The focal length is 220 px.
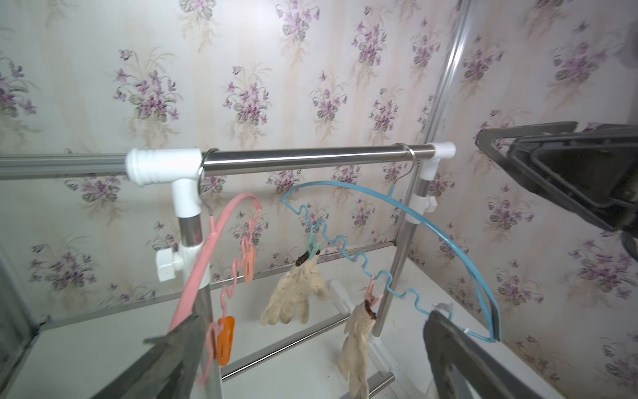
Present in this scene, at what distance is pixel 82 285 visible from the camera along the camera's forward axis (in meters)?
0.570

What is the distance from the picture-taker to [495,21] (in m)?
0.656

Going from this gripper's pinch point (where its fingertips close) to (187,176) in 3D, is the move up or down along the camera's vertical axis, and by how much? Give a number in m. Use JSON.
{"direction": "up", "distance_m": 0.067}

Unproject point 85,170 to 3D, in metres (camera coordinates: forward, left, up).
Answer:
(0.450, 0.462, 0.050)

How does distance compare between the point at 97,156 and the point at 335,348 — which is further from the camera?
the point at 335,348

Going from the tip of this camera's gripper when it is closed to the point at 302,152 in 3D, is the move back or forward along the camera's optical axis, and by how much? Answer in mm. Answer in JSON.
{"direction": "forward", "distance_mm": 156}

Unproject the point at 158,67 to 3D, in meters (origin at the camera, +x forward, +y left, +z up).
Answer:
(0.473, 0.331, 0.255)

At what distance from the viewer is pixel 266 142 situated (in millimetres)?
640

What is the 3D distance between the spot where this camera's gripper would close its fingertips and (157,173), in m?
0.168

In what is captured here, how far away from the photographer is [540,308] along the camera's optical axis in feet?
2.042

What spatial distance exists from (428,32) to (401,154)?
0.613m

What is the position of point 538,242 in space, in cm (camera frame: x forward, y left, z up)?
(61.8, -61.7, -11.9)

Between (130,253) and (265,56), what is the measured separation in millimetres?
596

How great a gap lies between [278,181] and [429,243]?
66.5 cm

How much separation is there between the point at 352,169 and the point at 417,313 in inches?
18.99

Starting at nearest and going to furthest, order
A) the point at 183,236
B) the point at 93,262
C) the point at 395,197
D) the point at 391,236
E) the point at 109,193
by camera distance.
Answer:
the point at 183,236 → the point at 109,193 → the point at 93,262 → the point at 395,197 → the point at 391,236

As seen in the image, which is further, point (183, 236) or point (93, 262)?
point (93, 262)

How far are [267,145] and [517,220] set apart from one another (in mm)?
758

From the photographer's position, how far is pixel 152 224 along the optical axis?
0.594 m

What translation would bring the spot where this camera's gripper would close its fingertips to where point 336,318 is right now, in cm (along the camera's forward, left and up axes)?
(55.0, -6.1, -27.7)

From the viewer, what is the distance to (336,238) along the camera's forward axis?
0.896m

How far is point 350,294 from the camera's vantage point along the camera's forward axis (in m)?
0.730

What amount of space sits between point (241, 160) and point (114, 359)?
0.594 meters

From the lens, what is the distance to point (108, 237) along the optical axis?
0.559 metres

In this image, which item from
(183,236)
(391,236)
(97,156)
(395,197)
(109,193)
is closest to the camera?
(183,236)

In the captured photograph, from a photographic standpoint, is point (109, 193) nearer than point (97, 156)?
No

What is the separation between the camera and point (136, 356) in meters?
0.504
